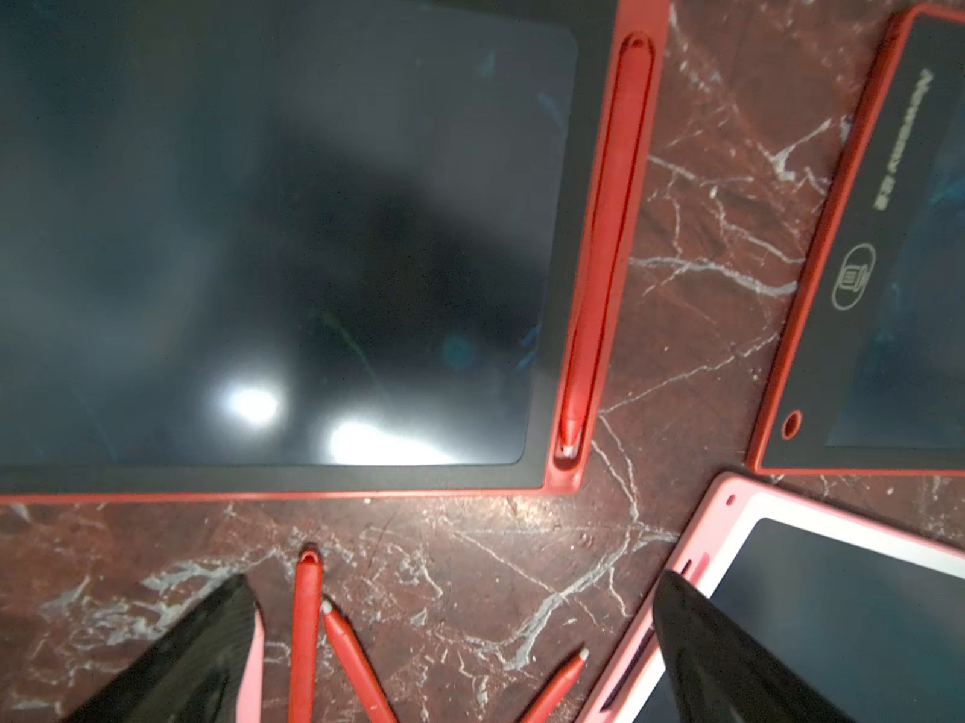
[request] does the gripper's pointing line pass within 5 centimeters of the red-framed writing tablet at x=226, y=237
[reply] No.
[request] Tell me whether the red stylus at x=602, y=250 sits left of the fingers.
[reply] No.
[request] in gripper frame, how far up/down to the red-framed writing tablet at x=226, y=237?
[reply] 6.6 centimeters up.
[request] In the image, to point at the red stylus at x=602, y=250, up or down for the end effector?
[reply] Up.
